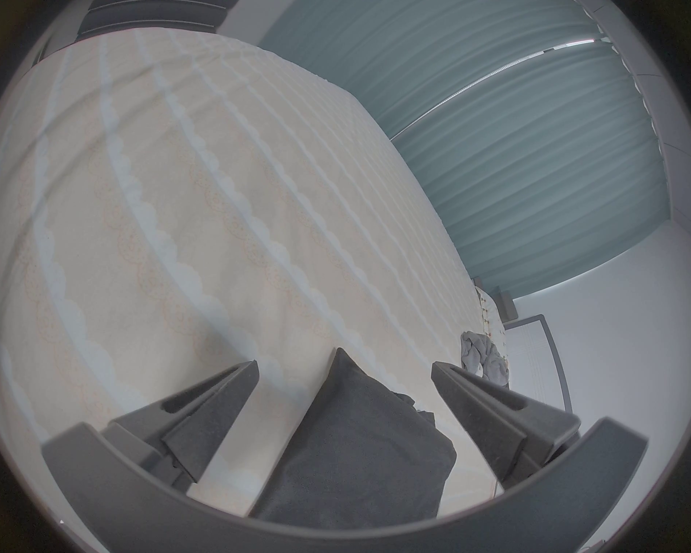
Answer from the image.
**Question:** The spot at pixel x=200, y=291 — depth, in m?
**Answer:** 0.106 metres

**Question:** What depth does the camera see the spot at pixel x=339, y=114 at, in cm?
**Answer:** 44.4 centimetres

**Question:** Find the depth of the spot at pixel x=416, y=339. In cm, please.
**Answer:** 28.9 centimetres

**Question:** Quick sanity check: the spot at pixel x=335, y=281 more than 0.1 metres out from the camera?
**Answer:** yes

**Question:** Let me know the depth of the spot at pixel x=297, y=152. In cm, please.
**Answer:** 23.2 centimetres

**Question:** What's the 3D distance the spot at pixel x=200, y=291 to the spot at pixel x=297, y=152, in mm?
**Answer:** 227 millimetres

